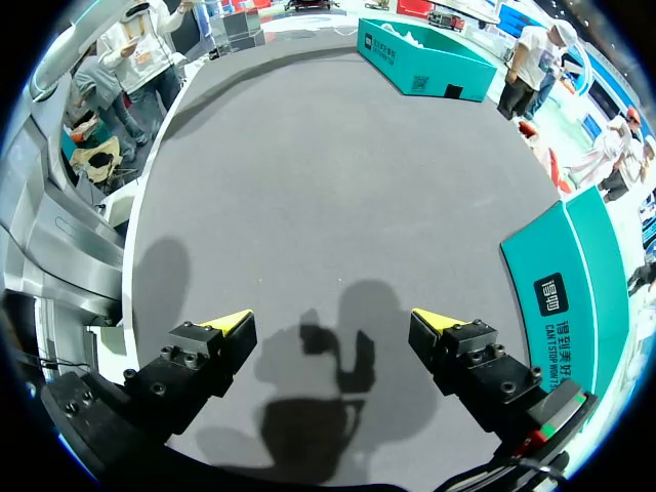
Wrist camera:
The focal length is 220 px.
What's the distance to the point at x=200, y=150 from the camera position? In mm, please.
359
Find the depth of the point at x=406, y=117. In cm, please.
38.9
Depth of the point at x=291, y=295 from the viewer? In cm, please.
25.1
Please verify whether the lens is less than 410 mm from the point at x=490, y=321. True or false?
true
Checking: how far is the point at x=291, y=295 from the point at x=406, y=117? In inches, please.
15.9
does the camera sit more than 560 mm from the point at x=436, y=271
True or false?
false
